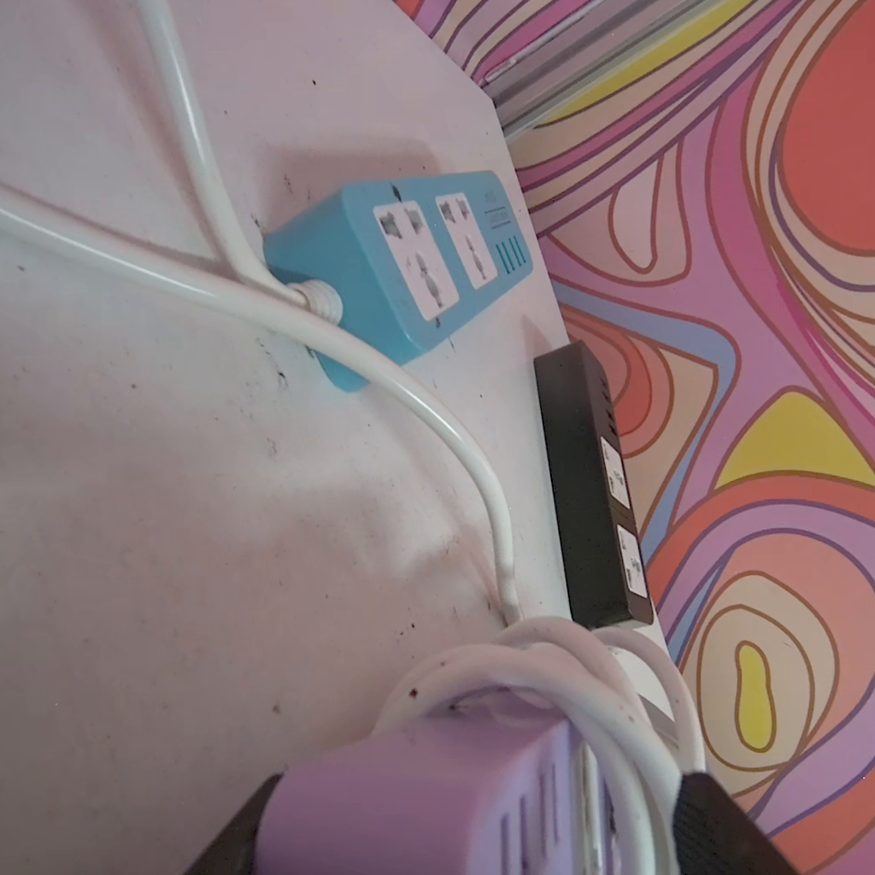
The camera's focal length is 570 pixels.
To line up on the blue power strip, the camera view shows the gripper should go up.
To center on the blue power strip, the arm must translate left.
Looking down the gripper's axis, the fingertips are behind the blue power strip by 0.143 m.
